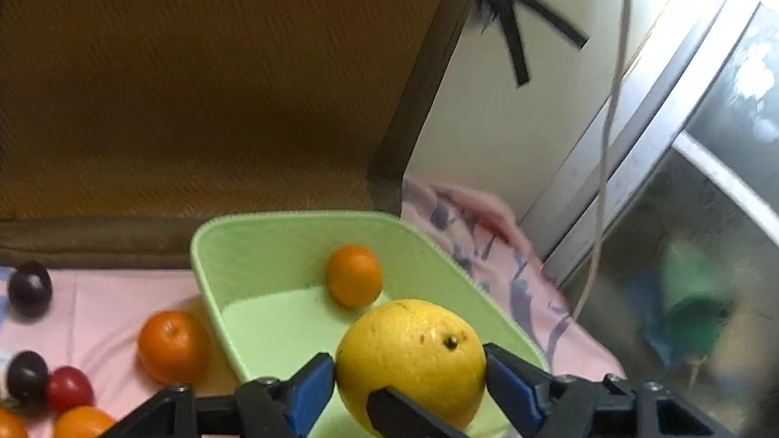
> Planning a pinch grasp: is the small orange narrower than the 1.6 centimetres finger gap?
no
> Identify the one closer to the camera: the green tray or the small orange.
the green tray
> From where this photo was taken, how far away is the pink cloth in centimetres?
17.6 centimetres
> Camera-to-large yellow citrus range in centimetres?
12.8 centimetres
